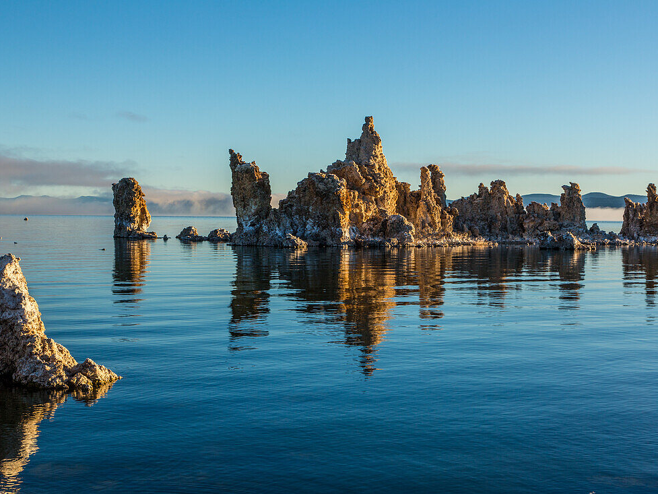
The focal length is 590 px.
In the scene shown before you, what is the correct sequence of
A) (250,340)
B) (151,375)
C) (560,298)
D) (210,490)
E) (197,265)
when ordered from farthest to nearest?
(197,265) → (560,298) → (250,340) → (151,375) → (210,490)

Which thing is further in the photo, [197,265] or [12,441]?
[197,265]

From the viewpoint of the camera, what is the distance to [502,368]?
60.1 ft

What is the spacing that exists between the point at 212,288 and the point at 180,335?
59.2 ft

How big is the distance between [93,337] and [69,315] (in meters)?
6.68

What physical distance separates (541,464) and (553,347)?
11815 mm

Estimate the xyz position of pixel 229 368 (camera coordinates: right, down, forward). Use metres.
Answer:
(-3.03, 3.71, 18.02)

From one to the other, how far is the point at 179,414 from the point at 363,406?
14.1 ft

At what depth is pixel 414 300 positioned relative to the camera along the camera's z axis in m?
35.8

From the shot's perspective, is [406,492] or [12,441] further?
[12,441]

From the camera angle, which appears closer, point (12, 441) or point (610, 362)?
point (12, 441)

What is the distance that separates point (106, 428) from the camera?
12.7m

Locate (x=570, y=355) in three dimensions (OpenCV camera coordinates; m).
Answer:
(8.34, 3.76, 20.48)

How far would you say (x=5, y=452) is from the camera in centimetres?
1143

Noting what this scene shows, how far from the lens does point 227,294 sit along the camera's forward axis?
38143mm

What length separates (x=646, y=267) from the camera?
6877cm

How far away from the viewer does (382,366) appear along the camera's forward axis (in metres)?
18.5

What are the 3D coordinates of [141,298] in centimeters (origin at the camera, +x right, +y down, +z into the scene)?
(-1115, 305, 3531)

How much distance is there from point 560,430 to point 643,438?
1.63m

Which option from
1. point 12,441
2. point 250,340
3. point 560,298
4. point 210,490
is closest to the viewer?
point 210,490

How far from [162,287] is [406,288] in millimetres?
17293

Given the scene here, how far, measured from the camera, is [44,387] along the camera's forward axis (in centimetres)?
1552

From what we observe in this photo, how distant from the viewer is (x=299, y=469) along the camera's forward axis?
35.0 feet
